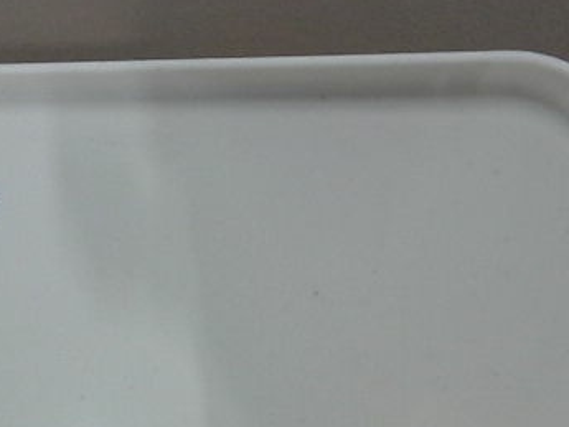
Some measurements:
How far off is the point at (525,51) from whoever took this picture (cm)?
19.4cm.
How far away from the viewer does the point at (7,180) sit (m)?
0.245m.
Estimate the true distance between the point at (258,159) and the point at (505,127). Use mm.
69mm.
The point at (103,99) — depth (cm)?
23.2cm.
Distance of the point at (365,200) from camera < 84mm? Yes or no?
No.
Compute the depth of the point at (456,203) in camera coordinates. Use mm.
201mm.
